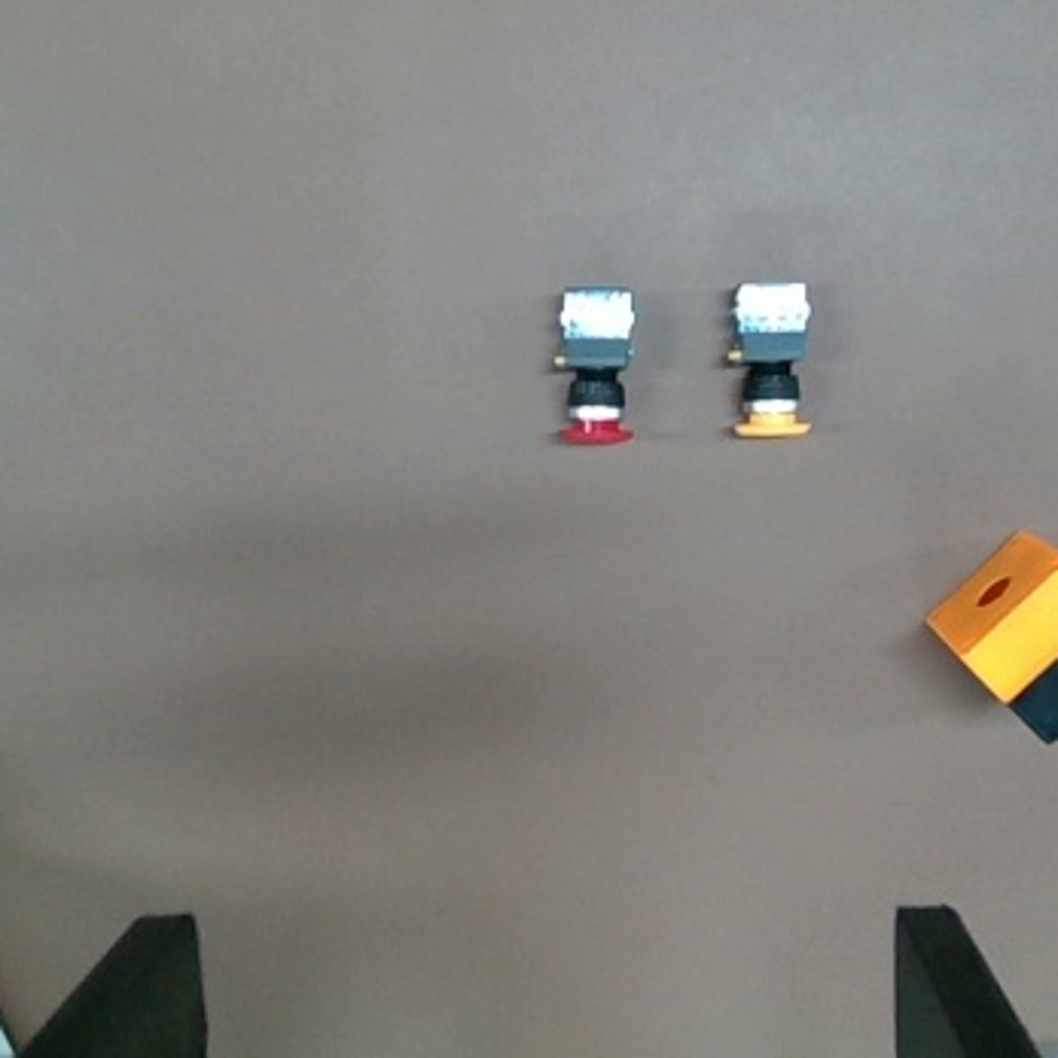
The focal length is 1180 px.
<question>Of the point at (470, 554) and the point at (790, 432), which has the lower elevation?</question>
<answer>point at (470, 554)</answer>
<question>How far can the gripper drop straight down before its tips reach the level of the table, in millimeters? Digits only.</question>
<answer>474</answer>
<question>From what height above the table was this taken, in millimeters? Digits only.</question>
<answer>625</answer>
